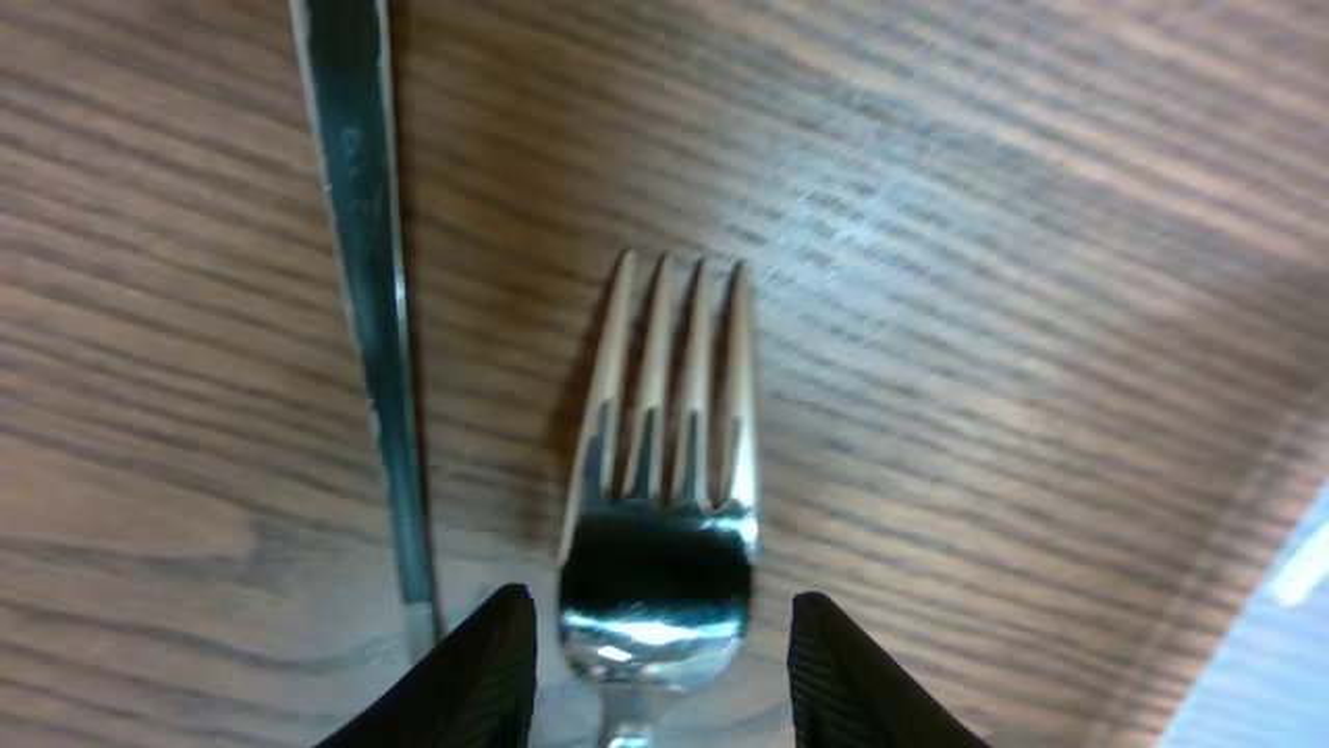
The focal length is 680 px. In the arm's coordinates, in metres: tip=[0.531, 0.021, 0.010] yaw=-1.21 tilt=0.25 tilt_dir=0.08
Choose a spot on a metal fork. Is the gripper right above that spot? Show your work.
Metal fork: at (657, 557)
Where the gripper would land: (659, 608)
Error right in the image ~ 0.000 m
Error up in the image ~ 0.008 m
Image right, in the arm's axes = (cos(yaw), sin(yaw)) = (cos(-1.21), sin(-1.21)) = (0.353, -0.936)
Image up, in the arm's axes = (-sin(yaw), cos(yaw)) = (0.936, 0.353)
Move = error right * image right + error up * image up = 0.000 * (0.353, -0.936) + 0.008 * (0.936, 0.353) = (0.007, 0.003) m
New position = tip + move = (0.531, 0.021) + (0.007, 0.003) = (0.538, 0.024) m
Length of the move = sqrt(0.007**2 + 0.003**2) = 0.008 m
Lined up (within 0.02 m)? 0.008 < 0.02, so yes
